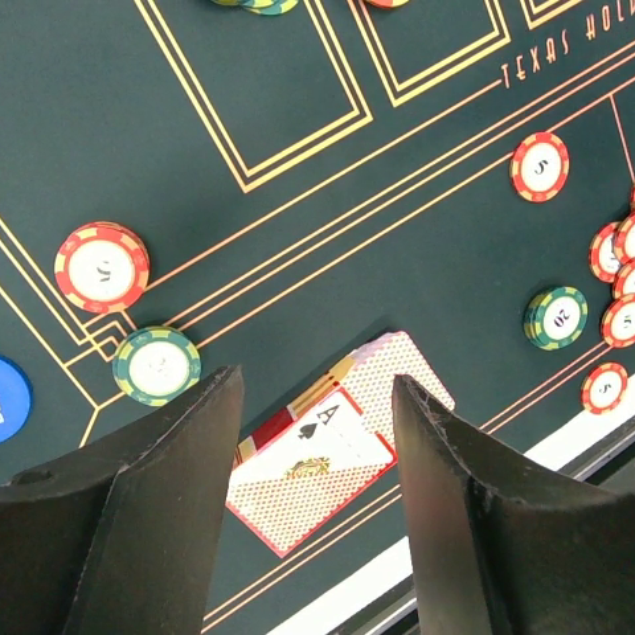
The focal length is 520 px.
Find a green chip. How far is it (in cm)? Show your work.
Pixel: (156, 364)
Edge pixels: (121, 387), (189, 341)
Size in the image = √((189 − 121)² + (387 − 341)²) = 82 px
Physical size ≈ 3.9 cm
Distance from the camera = focal length × physical size ÷ size in the image = 520 × 3.9 ÷ 82 = 24.7 cm
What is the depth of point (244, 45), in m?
0.246
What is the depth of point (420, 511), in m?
0.103
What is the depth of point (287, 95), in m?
0.257
